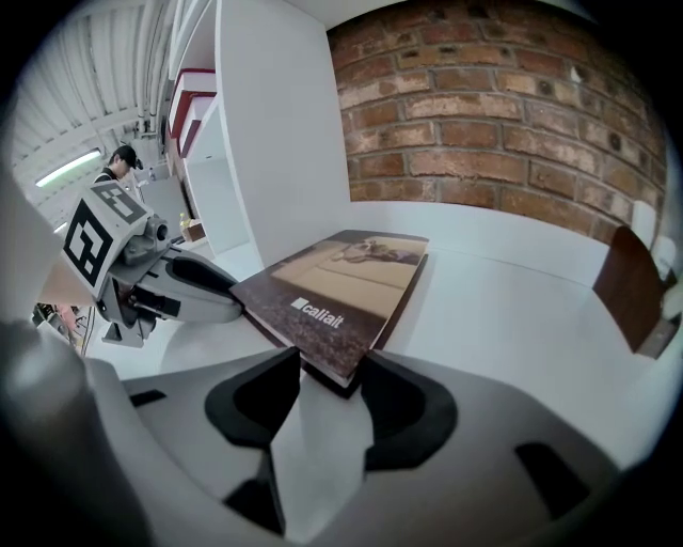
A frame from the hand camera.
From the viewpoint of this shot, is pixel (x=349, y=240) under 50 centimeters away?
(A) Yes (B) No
A
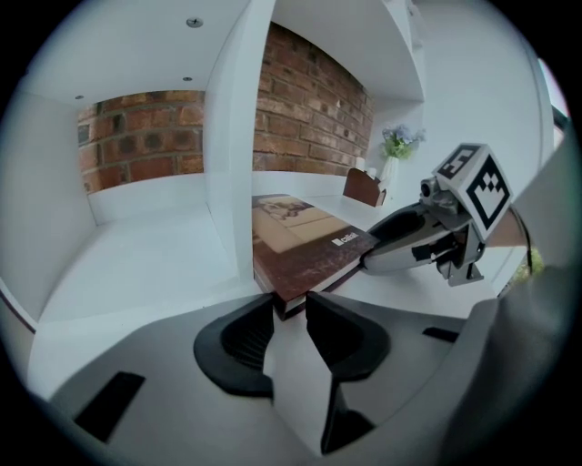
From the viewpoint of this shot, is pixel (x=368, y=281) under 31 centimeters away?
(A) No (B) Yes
B
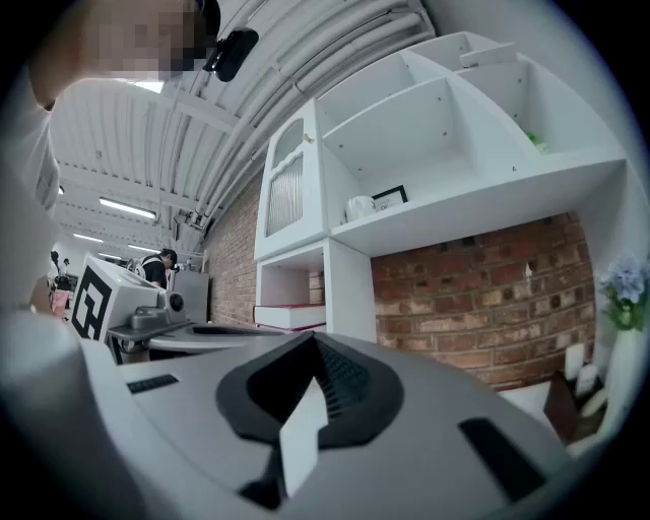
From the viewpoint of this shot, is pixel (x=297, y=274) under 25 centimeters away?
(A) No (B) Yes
A
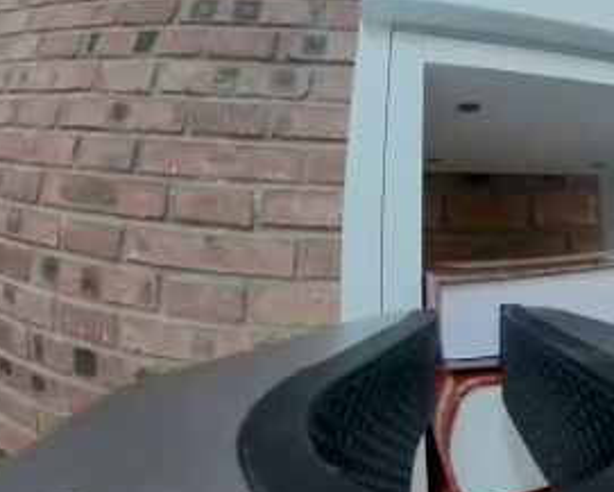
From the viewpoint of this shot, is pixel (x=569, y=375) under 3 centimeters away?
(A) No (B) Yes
A
